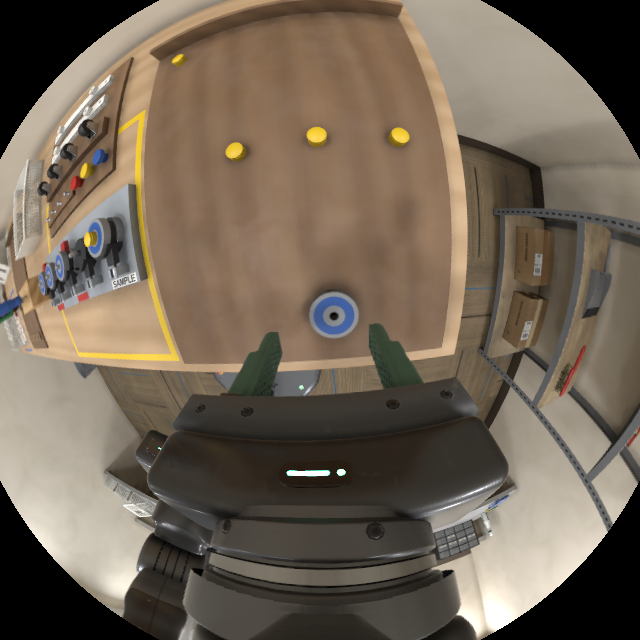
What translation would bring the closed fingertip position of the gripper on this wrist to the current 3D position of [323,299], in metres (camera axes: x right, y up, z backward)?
(0.000, 0.035, -0.045)

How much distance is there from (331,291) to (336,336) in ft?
0.157

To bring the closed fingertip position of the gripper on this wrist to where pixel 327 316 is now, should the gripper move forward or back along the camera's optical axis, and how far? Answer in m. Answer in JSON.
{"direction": "forward", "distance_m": 0.051}

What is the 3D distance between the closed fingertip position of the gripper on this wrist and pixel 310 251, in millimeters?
91

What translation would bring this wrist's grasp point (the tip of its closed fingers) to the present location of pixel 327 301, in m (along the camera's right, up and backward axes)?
(0.004, 0.033, -0.045)

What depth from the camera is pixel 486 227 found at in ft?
2.796

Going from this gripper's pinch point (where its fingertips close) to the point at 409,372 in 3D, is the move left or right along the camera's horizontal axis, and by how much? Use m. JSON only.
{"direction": "right", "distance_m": 0.041}

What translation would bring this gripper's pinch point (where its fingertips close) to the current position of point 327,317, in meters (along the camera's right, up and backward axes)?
(0.004, 0.017, -0.052)

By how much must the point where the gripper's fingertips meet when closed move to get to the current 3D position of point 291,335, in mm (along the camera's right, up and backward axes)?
(-35, -2, -75)

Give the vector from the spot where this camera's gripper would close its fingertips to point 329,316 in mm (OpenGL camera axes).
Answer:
(6, 18, -52)

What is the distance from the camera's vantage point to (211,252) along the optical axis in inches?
7.98

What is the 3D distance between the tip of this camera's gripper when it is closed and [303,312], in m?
0.071

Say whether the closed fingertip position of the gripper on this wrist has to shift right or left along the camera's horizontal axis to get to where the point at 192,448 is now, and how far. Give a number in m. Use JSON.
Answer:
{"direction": "left", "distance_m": 0.043}

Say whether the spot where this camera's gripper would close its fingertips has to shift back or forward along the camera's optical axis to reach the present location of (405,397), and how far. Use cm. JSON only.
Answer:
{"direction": "back", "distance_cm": 9.5}

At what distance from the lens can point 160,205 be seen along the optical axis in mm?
178

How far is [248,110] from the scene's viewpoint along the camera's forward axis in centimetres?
14.0

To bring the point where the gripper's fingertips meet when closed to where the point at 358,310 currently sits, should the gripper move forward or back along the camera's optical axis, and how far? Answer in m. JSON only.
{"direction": "forward", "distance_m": 0.062}

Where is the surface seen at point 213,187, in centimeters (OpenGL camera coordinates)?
(-11.0, 13.7, -17.5)

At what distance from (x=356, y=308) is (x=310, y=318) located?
4.7 centimetres

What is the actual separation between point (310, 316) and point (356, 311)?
0.046 metres
